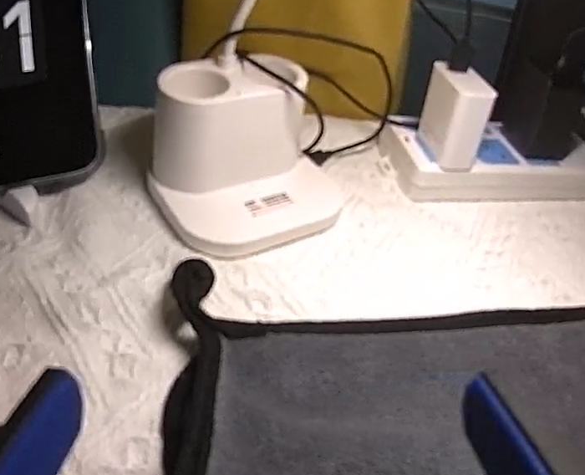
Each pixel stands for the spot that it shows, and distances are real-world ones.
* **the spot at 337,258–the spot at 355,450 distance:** 12 cm
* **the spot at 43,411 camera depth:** 9 cm
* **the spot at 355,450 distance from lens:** 18 cm
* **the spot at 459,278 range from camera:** 28 cm
